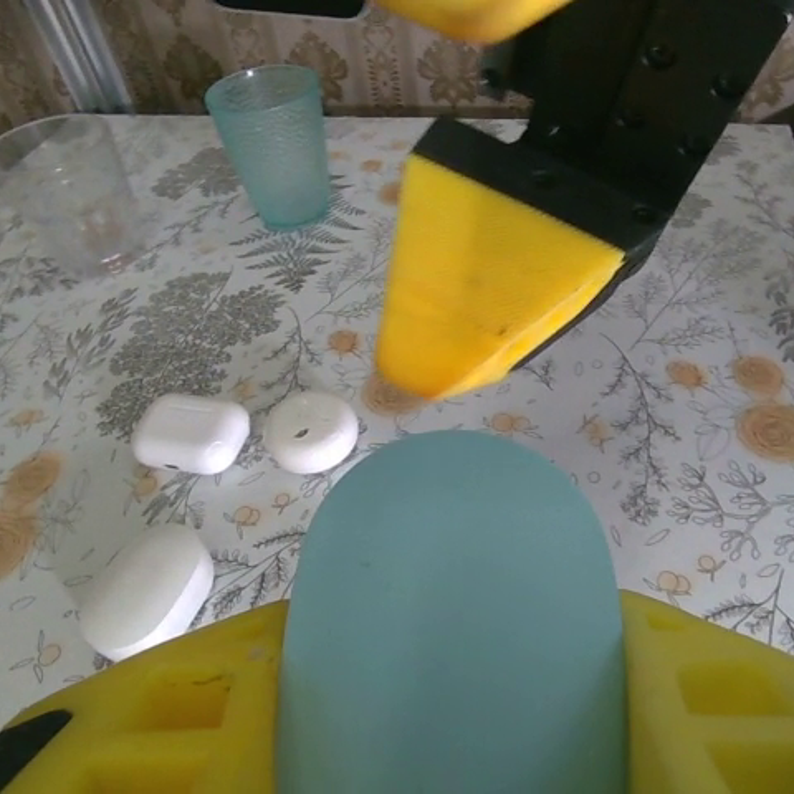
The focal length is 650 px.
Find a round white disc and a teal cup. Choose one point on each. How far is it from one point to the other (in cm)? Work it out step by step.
Round white disc: pixel (311, 432), depth ≈ 32.6 cm
Teal cup: pixel (272, 146), depth ≈ 43.7 cm
Offset in the image plane ≈ 19.5 cm
Depth offset = 43.7 − 32.6 = 11.1 cm
Total distance = √(offset in the image plane² + depth offset²) = √(19.5² + 11.1²) = 22.4 cm
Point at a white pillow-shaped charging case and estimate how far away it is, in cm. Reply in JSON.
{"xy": [191, 432], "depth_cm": 33.2}
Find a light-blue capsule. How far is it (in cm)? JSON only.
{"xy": [454, 596], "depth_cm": 7.4}
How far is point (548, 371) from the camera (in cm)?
36.9
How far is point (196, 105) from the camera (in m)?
0.712
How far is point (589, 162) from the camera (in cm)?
15.9
